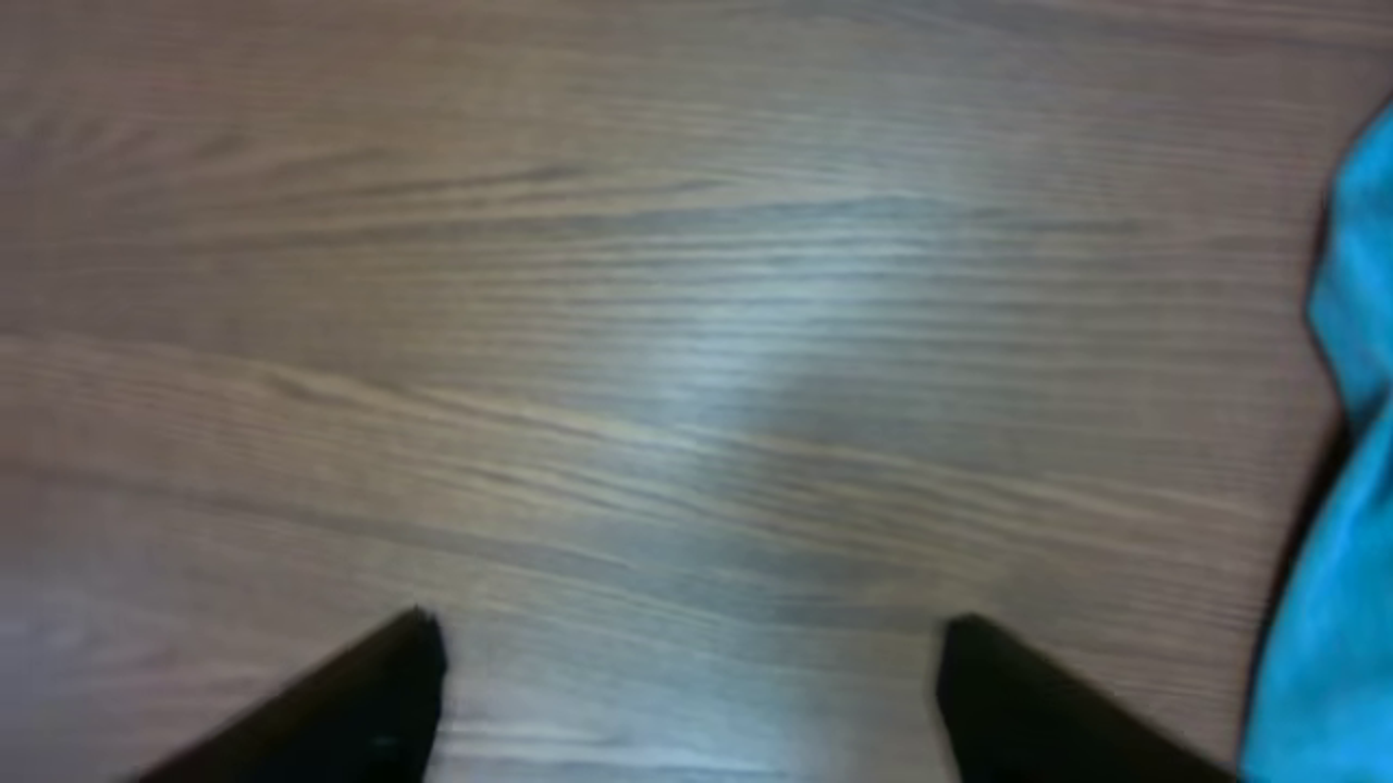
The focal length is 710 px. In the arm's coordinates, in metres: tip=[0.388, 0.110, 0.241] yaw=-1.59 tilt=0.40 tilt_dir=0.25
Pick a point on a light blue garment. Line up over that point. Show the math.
Light blue garment: pixel (1322, 699)
Going straight down, the gripper lands at: (750, 438)
Error right in the image: about 0.245 m
Error up in the image: about -0.105 m
Image right, in the arm's axes = (cos(yaw), sin(yaw)) = (cos(-1.59), sin(-1.59)) = (-0.019, -1.000)
Image up, in the arm's axes = (-sin(yaw), cos(yaw)) = (1.000, -0.019)
Move = error right * image right + error up * image up = 0.245 * (-0.019, -1.000) + (-0.105) * (1.000, -0.019) = (-0.110, -0.243) m
New position = tip + move = (0.388, 0.110) + (-0.110, -0.243) = (0.278, -0.133) m
Distance to move = sqrt((-0.110)^2 + (-0.243)^2) = 0.267 m
Lined up before the move (within 0.02 m)? 0.267 >= 0.02, so no
